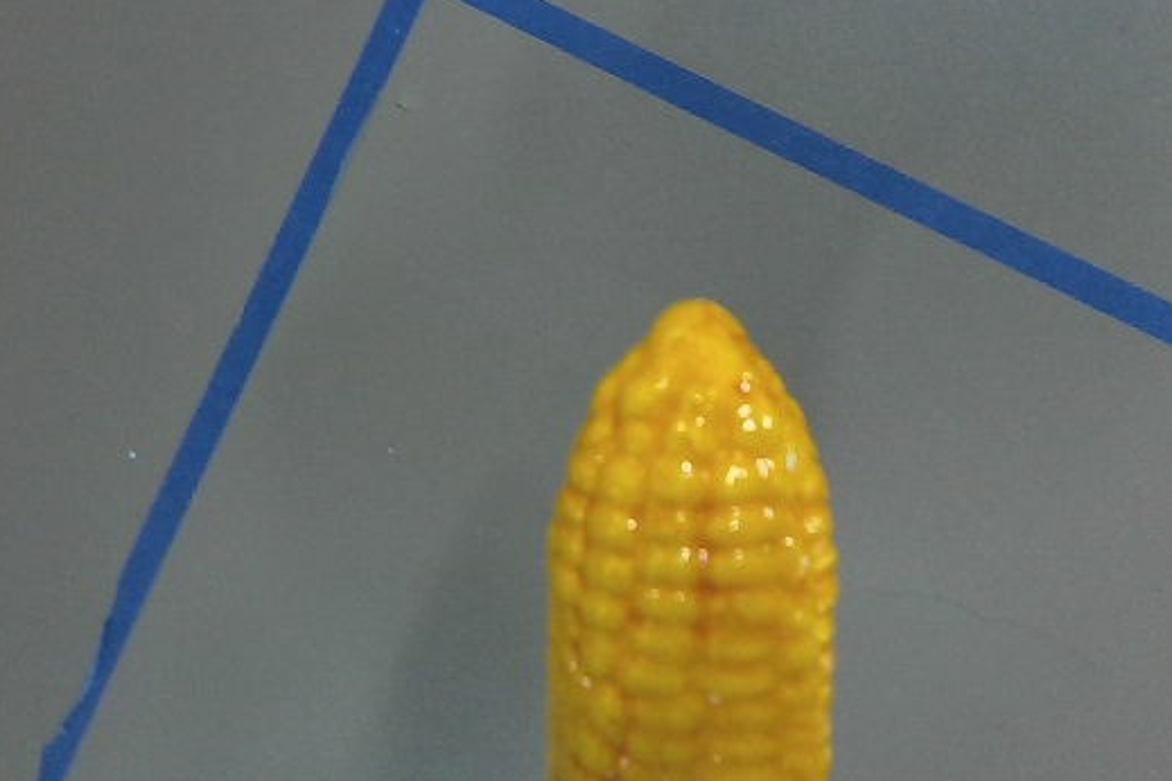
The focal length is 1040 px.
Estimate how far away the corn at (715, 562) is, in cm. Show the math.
Actual size ≈ 4.1 cm
Edge pixels: (549, 562), (836, 562)
Size in pixels = 836 - 549 = 287 px
Distance = focal length * actual size / size in pixels = 1040 * 4.1 / 287 = 14.9 cm
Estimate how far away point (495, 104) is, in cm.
29.1
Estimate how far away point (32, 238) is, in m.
0.307
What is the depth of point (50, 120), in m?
0.305
